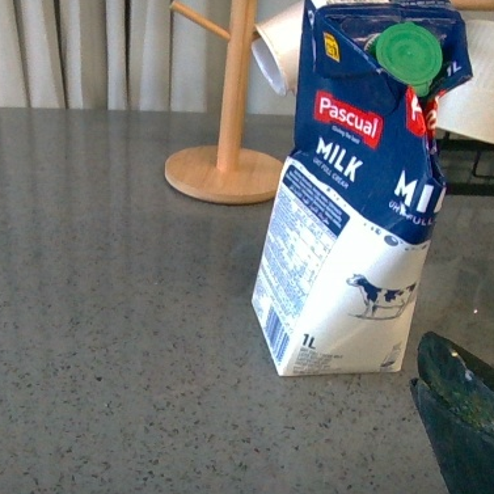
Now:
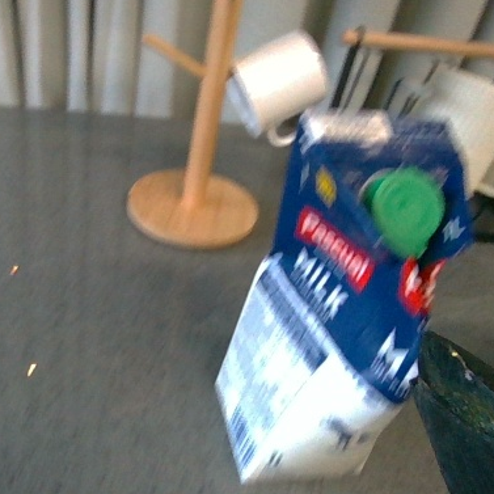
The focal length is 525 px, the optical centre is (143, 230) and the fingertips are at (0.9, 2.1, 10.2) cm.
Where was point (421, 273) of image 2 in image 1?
[425, 103]
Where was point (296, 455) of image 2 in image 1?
[328, 327]
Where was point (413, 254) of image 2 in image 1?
[417, 90]
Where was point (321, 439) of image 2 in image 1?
[350, 303]
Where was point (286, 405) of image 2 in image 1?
[313, 280]
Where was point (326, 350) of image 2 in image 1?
[347, 213]
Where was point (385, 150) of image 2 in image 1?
[386, 15]
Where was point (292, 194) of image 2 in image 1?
[307, 76]
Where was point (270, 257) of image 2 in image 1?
[292, 156]
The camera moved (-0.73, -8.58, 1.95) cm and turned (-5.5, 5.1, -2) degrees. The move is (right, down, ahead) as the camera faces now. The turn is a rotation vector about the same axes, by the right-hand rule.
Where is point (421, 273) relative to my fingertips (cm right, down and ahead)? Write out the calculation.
In image 1: (425, 103)
Lens distortion: small
Corrected for the turn = (425, 103) rotated by (5.5, -5.1, 2) degrees = (379, 64)
Disparity in y = 64 - 273 = -209 px
Pixels from centre = 64 - 230 = -166 px
Depth = (focal length * move down - pixels from centre * move ahead) / disparity = (525 * (-8.58) - (-166) * 1.95) / (-209) = (-4504.5 - (-323.7)) / (-209) = -4180.8 / (-209) = 20.0 cm
Right of the camera = (x - centre x) * depth / focal length = (421 - 143) * 20.0 / 525 = 10.6 cm
Down from the camera = (y - centre y) * depth / focal length = (273 - 230) * 20.0 / 525 = 1.6 cm
From the fingertips = (right, down, depth) - fingertips = (10.6, 1.6, 20.0) - (0.9, 2.1, 10.2) = (9.7, -0.5, 9.8) cm
Between the fingers? no
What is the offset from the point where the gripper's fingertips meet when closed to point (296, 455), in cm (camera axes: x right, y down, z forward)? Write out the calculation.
In image 1: (328, 327)
Lens distortion: small
Corrected for the turn = (328, 327) rotated by (5.5, -5.1, 2) degrees = (272, 279)
Disparity in y = 279 - 455 = -176 px
Pixels from centre = 279 - 230 = 49 px
Depth = (focal length * move down - pixels from centre * move ahead) / disparity = (525 * (-8.58) - 49 * 1.95) / (-176) = (-4504.5 - 95.55) / (-176) = -4600.05 / (-176) = 26.1 cm
Right of the camera = (x - centre x) * depth / focal length = (296 - 143) * 26.1 / 525 = 7.6 cm
Down from the camera = (y - centre y) * depth / focal length = (455 - 230) * 26.1 / 525 = 11.2 cm
From the fingertips = (right, down, depth) - fingertips = (7.6, 11.2, 26.1) - (0.9, 2.1, 10.2) = (6.7, 9.1, 15.9) cm
Between the fingers? no
